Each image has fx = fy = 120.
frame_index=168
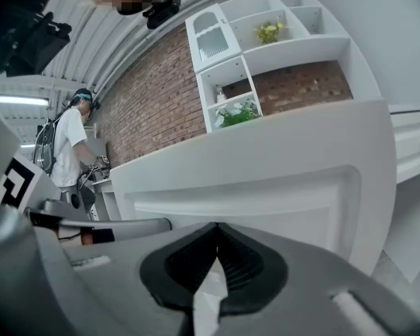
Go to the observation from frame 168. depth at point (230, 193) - 0.10 meters
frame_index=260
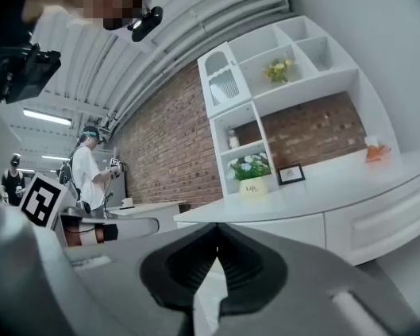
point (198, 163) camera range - 1.18 meters
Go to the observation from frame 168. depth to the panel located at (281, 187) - 0.08 meters
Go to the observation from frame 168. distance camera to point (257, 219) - 0.09 meters
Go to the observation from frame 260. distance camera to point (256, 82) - 0.78 meters
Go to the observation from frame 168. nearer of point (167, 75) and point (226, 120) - Point (226, 120)
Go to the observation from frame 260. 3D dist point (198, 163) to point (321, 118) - 1.11 meters
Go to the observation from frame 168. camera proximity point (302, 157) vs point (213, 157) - Point (302, 157)
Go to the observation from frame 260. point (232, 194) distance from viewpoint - 0.69 meters
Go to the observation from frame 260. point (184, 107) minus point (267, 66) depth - 0.70 meters
